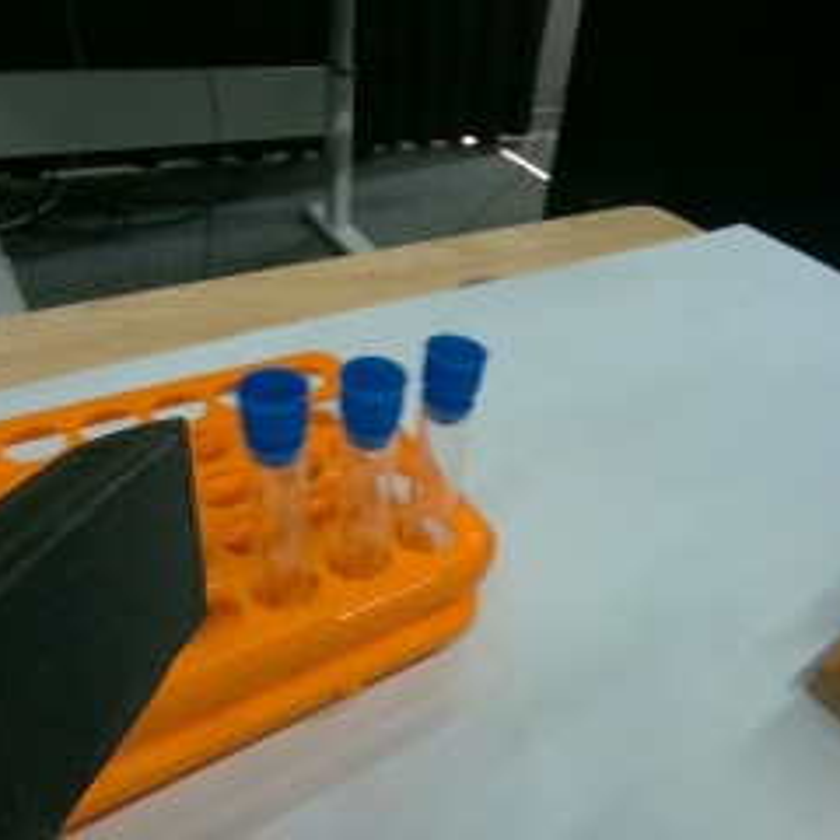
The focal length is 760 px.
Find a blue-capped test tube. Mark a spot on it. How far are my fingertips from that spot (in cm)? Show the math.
Where the fingertips would meet: at (570, 465), depth: about 11.2 cm
Blue-capped test tube: at (271, 390), depth: about 16.9 cm
Ahead = object depth - fingertip depth = 16.9 - 11.2 = 5.7 cm
Right of the fingertips: about -6.1 cm
Down from the fingertips: about -1.3 cm
Straight-line distance = sqrt(ahead^2 + right^2 + down^2) = sqrt(5.7^2 + (-6.1)^2 + (-1.3)^2) = 8.4 cm
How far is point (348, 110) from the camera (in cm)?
169.3
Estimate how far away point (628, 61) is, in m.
1.407
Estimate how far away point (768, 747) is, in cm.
24.7
